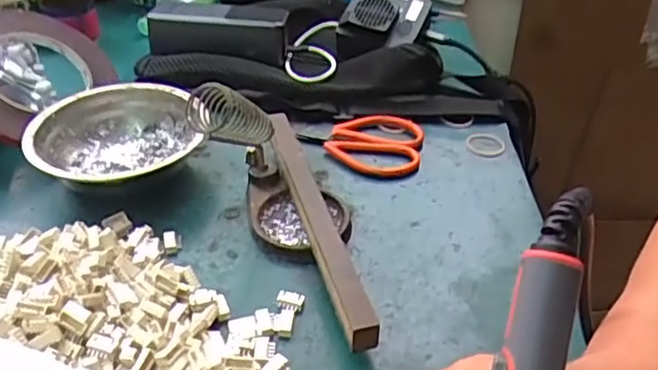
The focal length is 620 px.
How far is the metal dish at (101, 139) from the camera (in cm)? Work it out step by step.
Edge pixels: (24, 155), (186, 115)
Physical size ≈ 12.9 cm
Size in pixels = √((186 − 24)² + (155 − 115)²) = 167 px
Depth = focal length × physical size ÷ size in pixels = 620 × 12.9 ÷ 167 = 47.9 cm
